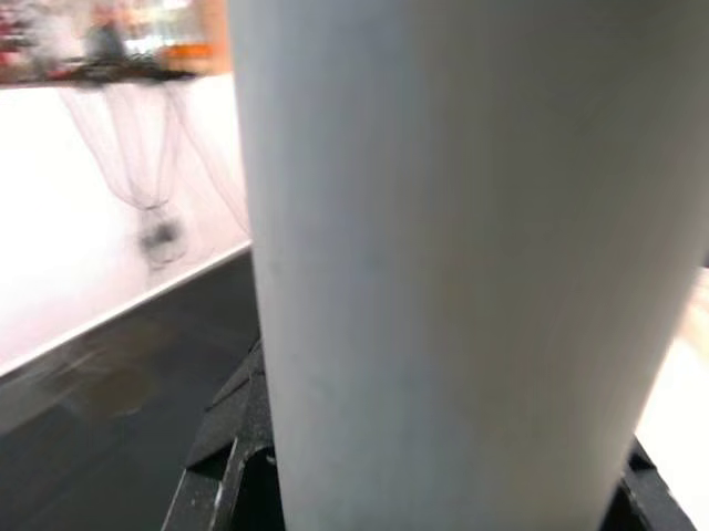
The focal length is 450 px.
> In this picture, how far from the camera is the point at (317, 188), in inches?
1.9 inches
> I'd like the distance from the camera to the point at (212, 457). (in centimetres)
6.5 centimetres
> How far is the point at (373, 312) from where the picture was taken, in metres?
0.050 metres
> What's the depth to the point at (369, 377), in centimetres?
5.3 centimetres
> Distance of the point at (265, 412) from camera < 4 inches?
Yes
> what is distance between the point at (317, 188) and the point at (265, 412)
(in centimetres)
3.7 centimetres
